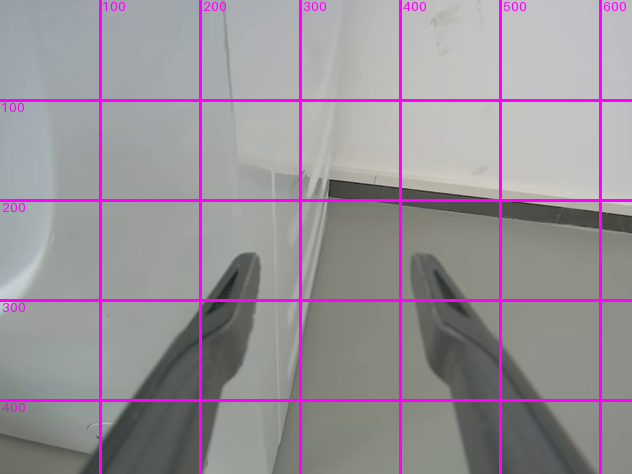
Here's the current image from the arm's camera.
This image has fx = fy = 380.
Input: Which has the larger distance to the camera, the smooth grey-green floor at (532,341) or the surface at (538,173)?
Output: surface at (538,173)
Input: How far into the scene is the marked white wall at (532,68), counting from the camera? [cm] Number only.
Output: 64.1
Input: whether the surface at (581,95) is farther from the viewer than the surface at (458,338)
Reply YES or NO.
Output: YES
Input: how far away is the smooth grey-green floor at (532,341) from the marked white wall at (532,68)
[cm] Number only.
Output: 45.5
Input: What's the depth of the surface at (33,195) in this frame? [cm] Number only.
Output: 19.7
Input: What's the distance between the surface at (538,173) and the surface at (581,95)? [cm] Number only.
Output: 15.6
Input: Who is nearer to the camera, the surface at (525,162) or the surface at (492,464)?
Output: surface at (492,464)
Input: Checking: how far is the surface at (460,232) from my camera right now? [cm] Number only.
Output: 77.6
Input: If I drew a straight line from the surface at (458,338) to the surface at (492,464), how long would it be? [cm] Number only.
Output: 2.5
